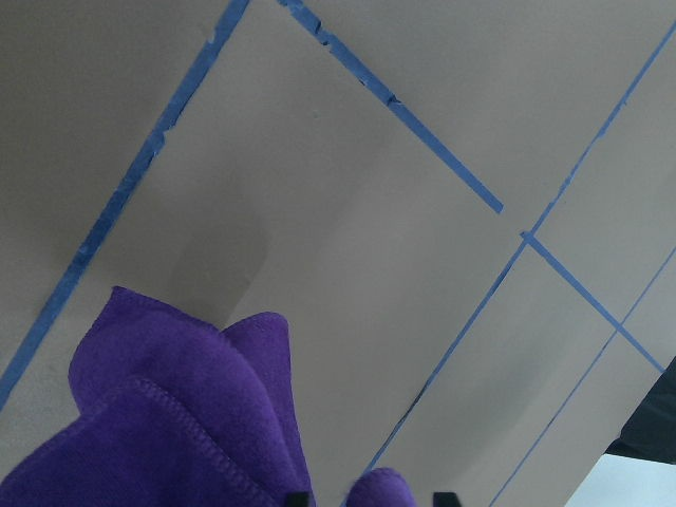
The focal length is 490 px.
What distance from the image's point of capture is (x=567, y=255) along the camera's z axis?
0.61 m

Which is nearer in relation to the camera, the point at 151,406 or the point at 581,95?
the point at 151,406

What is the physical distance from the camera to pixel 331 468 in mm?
526

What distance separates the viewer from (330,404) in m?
0.48

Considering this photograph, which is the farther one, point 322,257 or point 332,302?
point 332,302

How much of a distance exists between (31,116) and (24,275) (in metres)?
0.09

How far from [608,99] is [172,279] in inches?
18.59

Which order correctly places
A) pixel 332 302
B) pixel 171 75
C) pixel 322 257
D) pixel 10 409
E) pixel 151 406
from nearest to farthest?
1. pixel 151 406
2. pixel 171 75
3. pixel 10 409
4. pixel 322 257
5. pixel 332 302

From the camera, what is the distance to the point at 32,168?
0.828 ft

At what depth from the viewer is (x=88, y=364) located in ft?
0.82

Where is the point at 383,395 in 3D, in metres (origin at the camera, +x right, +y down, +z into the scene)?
(0.048, 0.148, 0.521)

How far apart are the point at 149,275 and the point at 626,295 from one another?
2.451 feet

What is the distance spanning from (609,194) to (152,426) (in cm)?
59.8

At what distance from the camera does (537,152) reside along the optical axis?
1.590ft

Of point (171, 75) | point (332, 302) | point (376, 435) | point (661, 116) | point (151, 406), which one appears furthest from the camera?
point (661, 116)

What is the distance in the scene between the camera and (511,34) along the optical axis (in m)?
0.40

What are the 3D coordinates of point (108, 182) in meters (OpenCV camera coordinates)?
(-0.129, -0.042, 0.276)

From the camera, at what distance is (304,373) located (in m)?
0.44

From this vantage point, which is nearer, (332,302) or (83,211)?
(83,211)

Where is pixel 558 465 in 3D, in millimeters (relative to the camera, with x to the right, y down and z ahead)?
(435, 414, 970)

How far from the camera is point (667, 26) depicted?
51.7 centimetres

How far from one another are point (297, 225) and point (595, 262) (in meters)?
0.48

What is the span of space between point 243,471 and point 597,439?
1093mm
